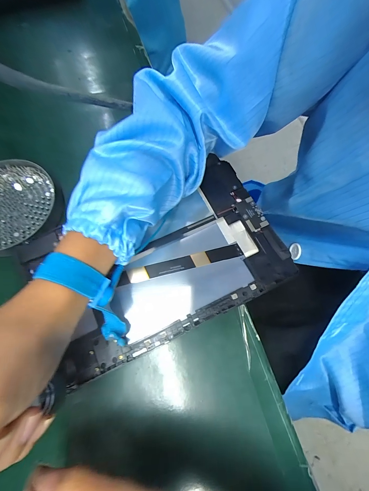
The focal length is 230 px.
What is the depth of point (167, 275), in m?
0.226
